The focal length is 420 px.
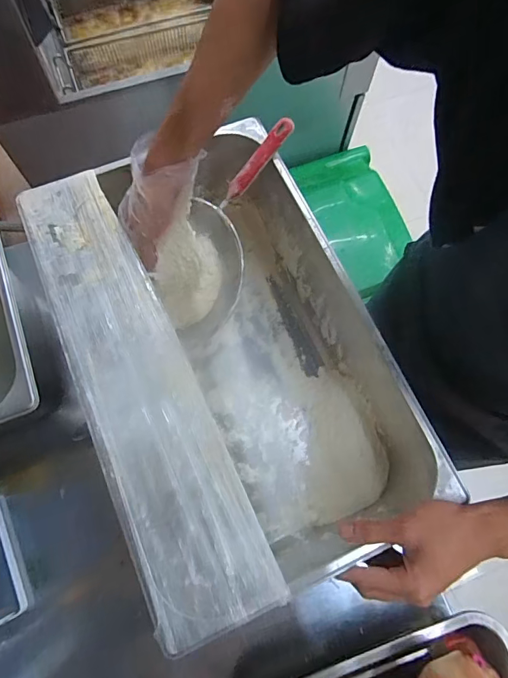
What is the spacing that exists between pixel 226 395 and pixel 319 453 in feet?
0.49

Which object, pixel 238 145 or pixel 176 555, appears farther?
pixel 238 145

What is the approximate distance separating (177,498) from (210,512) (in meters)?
0.04

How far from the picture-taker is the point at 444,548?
38.1 centimetres

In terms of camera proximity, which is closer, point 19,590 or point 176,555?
point 176,555

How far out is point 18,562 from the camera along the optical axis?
52.7cm

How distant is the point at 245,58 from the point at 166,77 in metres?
0.41

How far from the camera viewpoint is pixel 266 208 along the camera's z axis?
0.65 meters

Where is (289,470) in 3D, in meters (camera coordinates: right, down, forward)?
(0.046, 0.174, 0.562)

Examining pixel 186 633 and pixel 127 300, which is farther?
pixel 127 300

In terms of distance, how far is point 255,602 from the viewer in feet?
1.27

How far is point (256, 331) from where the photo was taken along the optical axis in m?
0.62

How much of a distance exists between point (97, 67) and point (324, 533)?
0.97 m

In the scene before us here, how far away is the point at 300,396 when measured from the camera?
595 millimetres

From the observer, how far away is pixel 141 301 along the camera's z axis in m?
0.47

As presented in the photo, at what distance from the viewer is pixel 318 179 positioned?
1063 millimetres

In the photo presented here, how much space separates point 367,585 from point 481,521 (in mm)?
120

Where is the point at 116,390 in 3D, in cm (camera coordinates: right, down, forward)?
(-14.2, 5.3, 43.7)

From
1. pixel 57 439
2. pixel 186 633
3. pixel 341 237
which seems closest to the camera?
pixel 186 633

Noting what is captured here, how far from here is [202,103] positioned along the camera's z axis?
1.432 ft

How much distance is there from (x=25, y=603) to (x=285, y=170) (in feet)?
2.02

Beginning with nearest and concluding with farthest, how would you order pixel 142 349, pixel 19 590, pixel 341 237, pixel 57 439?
pixel 142 349 < pixel 19 590 < pixel 57 439 < pixel 341 237

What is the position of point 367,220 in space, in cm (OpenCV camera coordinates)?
(27.2, -28.4, 101.7)
